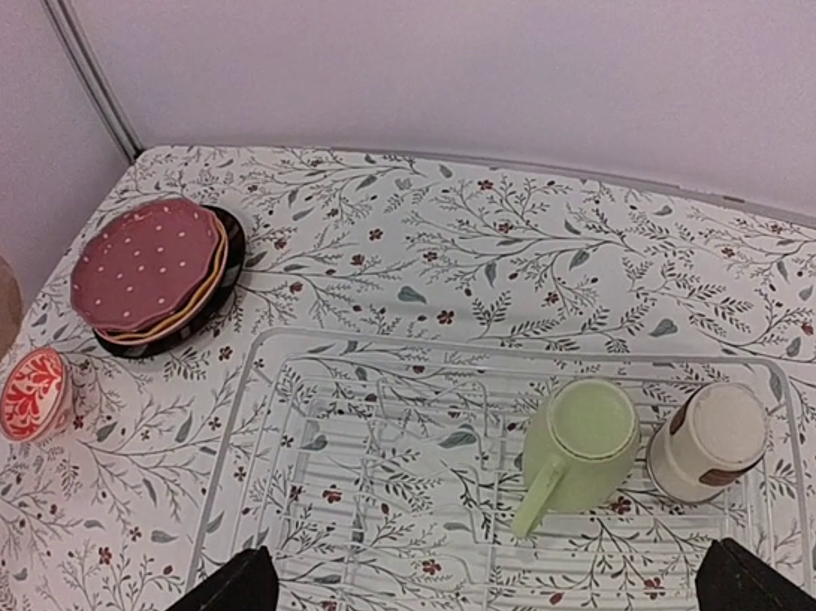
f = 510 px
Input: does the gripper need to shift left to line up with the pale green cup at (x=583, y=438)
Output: no
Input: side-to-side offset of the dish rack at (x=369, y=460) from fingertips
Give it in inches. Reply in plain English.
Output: The left-right offset of the dish rack at (x=369, y=460) with respect to the end effector is 3.8 inches left.
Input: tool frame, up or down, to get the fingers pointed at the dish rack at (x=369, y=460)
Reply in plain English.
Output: For pointing at the dish rack at (x=369, y=460), the required vertical shift in the end effector's frame is down.
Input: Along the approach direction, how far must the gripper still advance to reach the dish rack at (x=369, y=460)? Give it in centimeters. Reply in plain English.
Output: The forward offset of the dish rack at (x=369, y=460) from the gripper's fingertips along the gripper's axis is 26.9 centimeters.
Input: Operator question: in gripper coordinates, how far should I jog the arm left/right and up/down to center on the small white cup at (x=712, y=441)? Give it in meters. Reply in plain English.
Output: To line the gripper up with the small white cup at (x=712, y=441) in its own frame, it should move 0.152 meters right and 0.115 meters down.
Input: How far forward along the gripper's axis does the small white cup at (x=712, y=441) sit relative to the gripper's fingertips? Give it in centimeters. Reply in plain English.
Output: For the fingertips to be even with the small white cup at (x=712, y=441), the arm must advance 18.0 centimeters.
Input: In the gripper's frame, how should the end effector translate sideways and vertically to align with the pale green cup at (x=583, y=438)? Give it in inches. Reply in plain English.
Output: In the end effector's frame, pointing the fingers straight at the pale green cup at (x=583, y=438) calls for a shift of 2.4 inches right and 4.1 inches down.
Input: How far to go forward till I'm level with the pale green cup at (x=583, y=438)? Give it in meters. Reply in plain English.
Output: Measured along the approach axis, the fingertips are short of the pale green cup at (x=583, y=438) by 0.175 meters.
